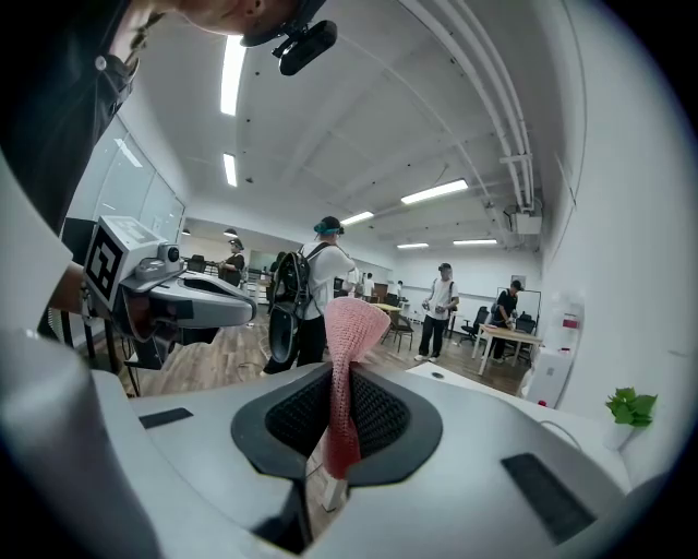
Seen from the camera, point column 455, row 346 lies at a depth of 3.68 m.
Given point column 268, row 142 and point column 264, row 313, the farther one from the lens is point column 264, row 313.
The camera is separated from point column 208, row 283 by 0.17 m.
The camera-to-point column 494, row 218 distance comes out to 3.28 m.
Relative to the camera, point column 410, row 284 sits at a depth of 6.42 m.
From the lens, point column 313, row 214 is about 4.98 m away.
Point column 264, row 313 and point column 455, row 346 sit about 4.94 m from each other.
